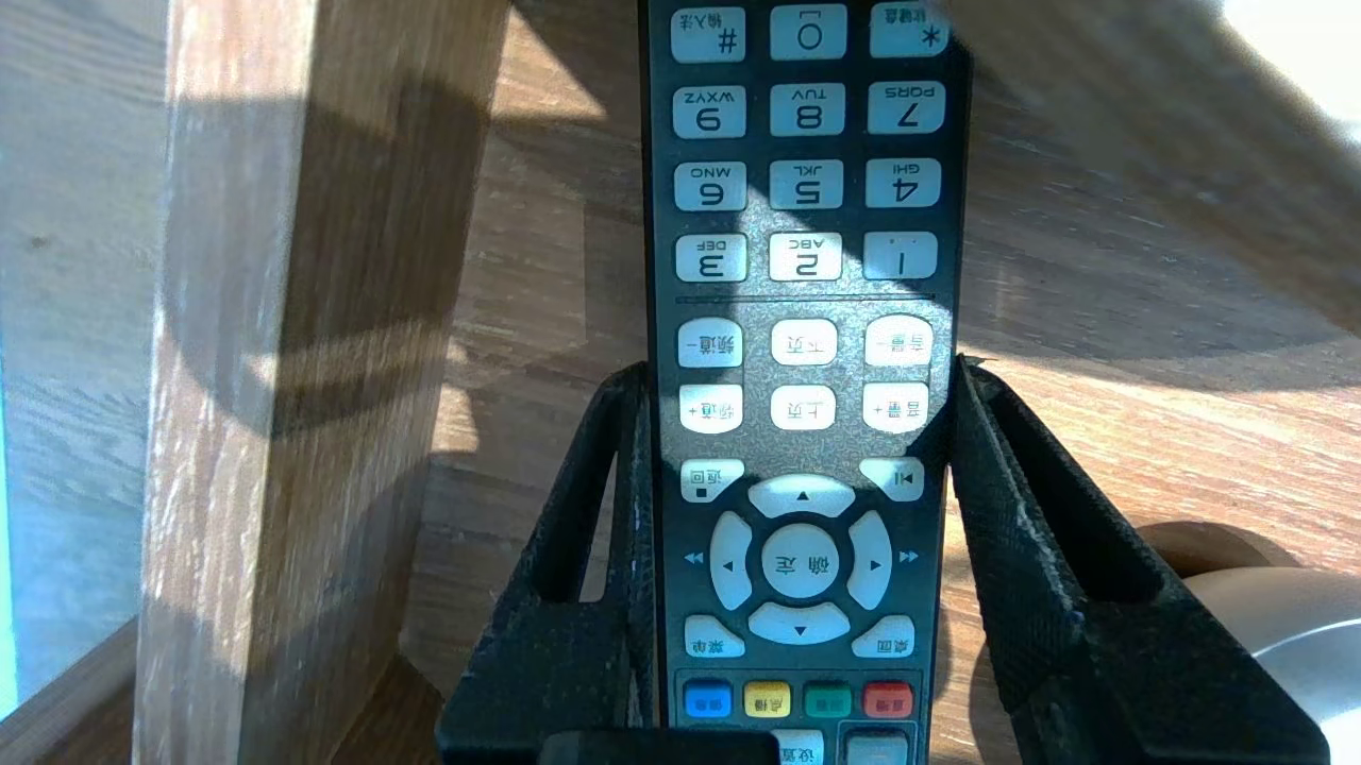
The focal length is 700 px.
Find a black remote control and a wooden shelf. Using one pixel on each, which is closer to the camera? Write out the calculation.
Black remote control: at (807, 211), depth ≈ 10.1 cm
Wooden shelf: at (1118, 350), depth ≈ 13.5 cm
Compare the depths: 10.1 < 13.5
Closer: black remote control
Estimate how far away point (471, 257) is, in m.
0.132
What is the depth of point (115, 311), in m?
0.580
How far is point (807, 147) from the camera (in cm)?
9.9
